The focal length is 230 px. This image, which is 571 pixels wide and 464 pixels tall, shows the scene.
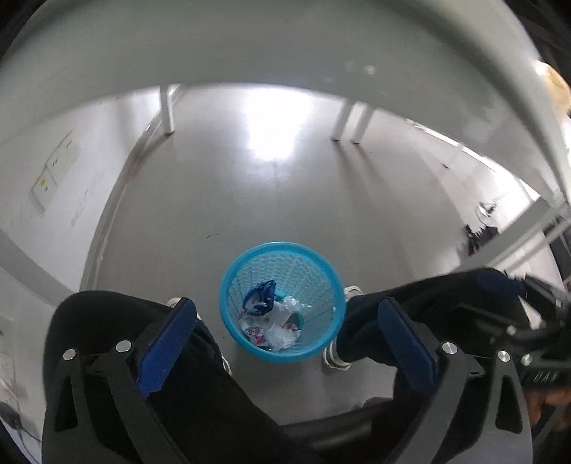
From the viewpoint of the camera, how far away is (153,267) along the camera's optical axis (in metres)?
0.651

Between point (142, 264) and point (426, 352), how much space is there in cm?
79.3

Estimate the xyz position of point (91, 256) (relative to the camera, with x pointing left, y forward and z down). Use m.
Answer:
(0.665, 0.561, 0.078)

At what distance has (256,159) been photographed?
105.1cm

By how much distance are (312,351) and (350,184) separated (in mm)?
872

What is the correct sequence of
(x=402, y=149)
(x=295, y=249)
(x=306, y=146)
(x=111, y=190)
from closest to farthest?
1. (x=295, y=249)
2. (x=111, y=190)
3. (x=306, y=146)
4. (x=402, y=149)

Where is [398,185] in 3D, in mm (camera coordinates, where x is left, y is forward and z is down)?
(-653, 1180, -272)

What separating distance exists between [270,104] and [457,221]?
4.980 feet

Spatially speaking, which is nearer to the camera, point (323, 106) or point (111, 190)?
point (111, 190)

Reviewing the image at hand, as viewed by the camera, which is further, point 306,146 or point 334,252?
point 306,146

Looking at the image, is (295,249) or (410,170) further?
(410,170)

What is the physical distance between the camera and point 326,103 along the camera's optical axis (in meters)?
1.688

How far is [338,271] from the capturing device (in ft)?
2.566

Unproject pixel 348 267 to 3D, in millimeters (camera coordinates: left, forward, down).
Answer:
(-231, 799, 129)

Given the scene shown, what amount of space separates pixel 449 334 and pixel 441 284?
0.300ft

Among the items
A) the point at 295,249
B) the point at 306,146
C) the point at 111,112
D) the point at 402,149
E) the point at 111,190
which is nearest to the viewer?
the point at 295,249

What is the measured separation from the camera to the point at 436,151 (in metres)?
1.755

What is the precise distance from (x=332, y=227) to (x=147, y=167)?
883 mm

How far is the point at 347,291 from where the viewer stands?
681 mm

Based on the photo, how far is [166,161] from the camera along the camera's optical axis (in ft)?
3.083

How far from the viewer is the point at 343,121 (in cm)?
118.0

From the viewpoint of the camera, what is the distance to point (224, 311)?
1.319 ft

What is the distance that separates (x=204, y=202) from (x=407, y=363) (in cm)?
87.1
